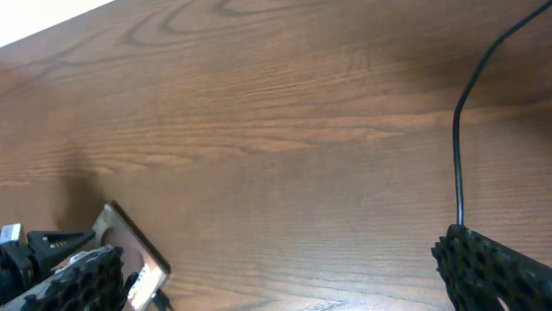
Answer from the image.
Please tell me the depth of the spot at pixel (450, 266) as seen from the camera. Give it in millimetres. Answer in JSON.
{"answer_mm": 91}
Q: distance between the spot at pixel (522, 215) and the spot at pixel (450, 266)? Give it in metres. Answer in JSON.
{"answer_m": 0.288}
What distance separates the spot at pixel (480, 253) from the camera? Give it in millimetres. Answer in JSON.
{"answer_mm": 80}
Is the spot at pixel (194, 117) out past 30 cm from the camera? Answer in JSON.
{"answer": true}
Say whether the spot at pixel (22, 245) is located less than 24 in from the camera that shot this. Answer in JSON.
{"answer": true}
